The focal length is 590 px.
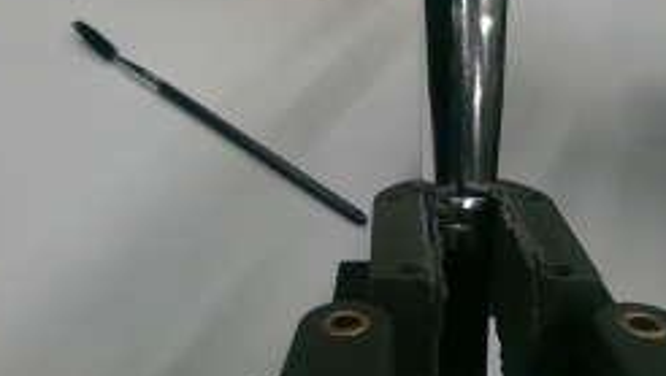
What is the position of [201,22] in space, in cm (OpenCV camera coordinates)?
(-6.8, -8.7, 32.3)

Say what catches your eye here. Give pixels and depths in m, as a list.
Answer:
- silver ferrule (464, 60): 0.081 m

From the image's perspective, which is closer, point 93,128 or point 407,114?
point 93,128

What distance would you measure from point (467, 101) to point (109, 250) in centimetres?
17.9

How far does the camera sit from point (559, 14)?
0.39 meters

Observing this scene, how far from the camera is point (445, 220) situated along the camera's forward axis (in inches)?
3.39

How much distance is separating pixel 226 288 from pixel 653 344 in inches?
7.06

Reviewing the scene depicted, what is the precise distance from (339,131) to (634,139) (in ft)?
0.57

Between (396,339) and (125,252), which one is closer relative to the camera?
(396,339)

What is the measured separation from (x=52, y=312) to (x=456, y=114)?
0.17 m

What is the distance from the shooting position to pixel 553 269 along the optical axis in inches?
2.83

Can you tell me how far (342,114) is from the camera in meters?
0.29

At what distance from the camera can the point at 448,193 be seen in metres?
0.09

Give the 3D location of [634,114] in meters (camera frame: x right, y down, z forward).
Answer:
(0.182, -0.044, 0.335)

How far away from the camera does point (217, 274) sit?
0.23m

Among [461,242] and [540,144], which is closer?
[461,242]

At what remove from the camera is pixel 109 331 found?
0.21 meters

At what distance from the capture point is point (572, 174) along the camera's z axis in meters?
0.29
